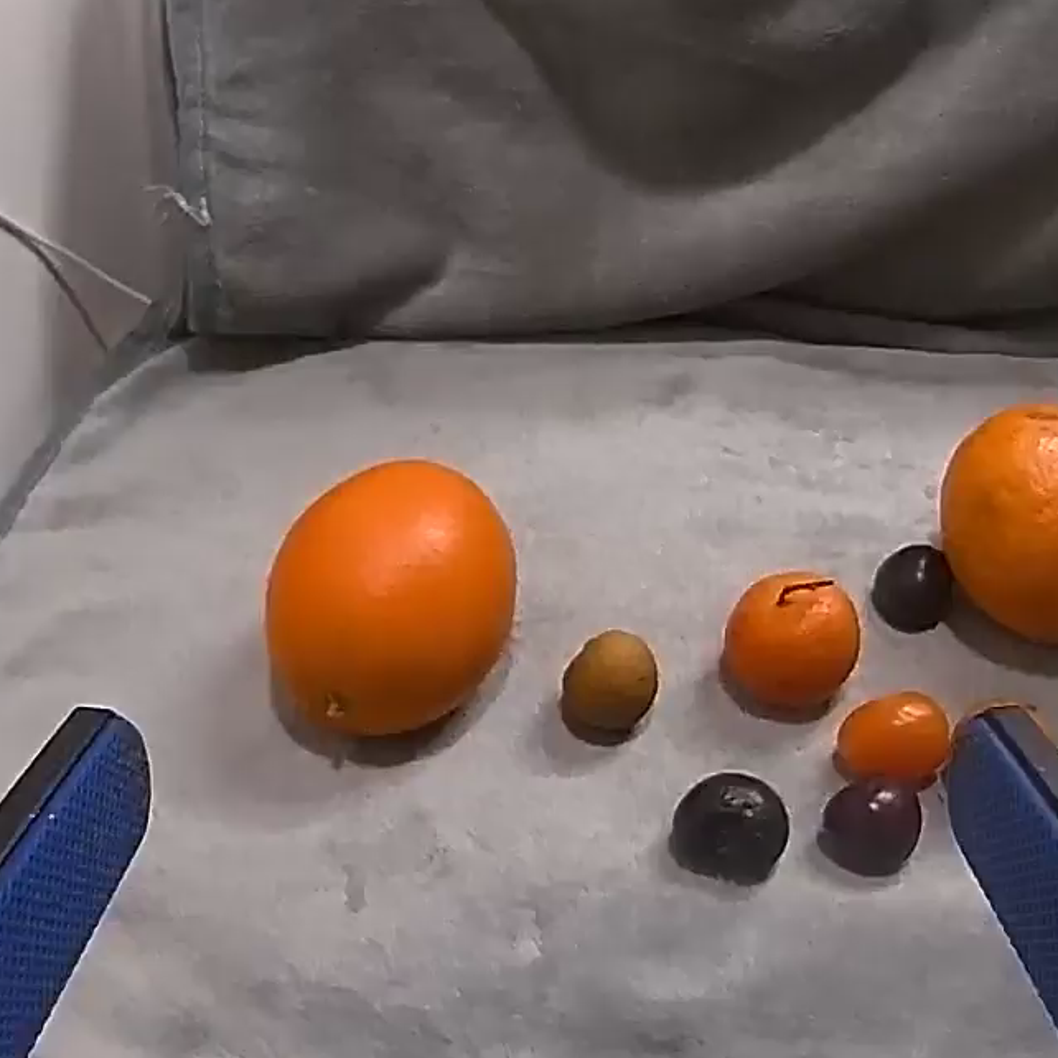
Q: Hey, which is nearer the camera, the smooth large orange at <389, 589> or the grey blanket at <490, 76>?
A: The smooth large orange.
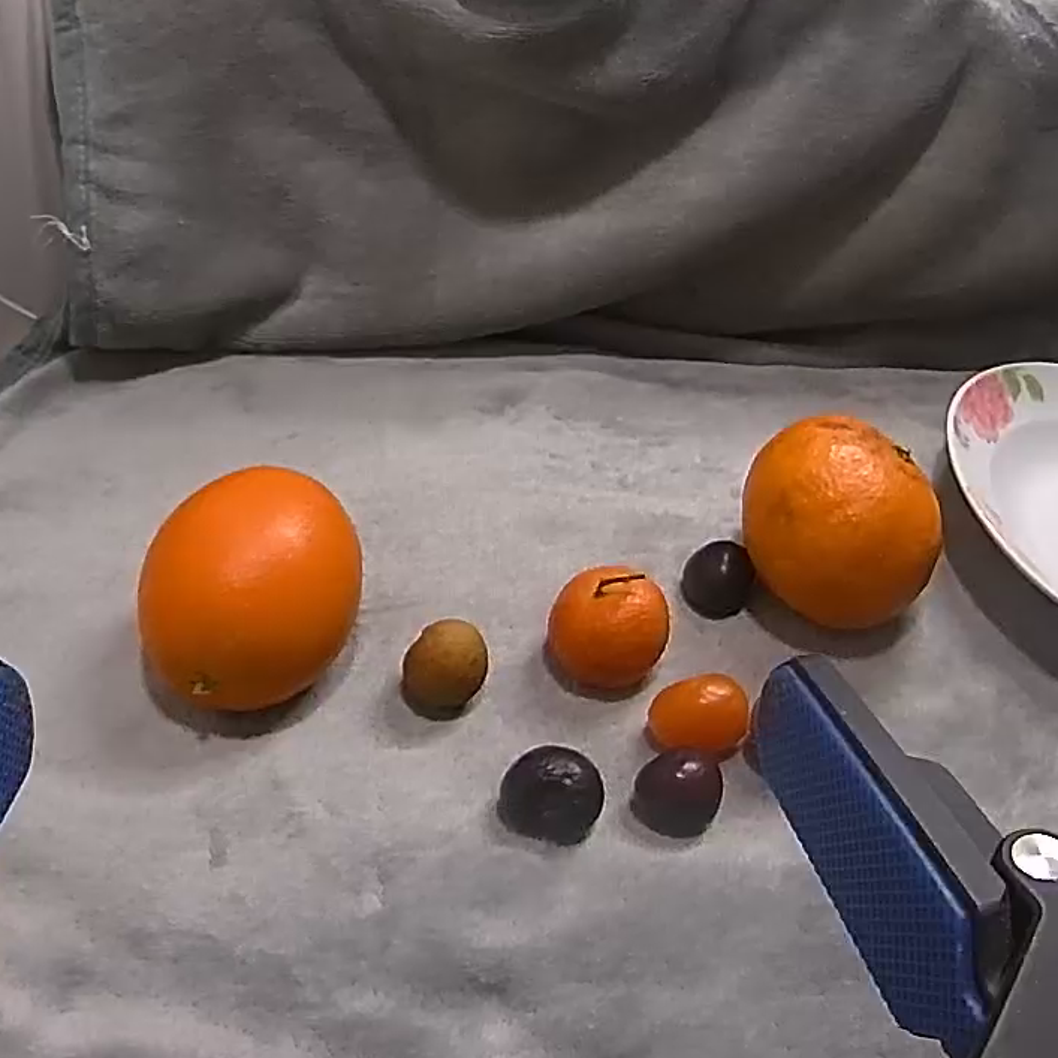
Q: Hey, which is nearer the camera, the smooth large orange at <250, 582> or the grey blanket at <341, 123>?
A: The smooth large orange.
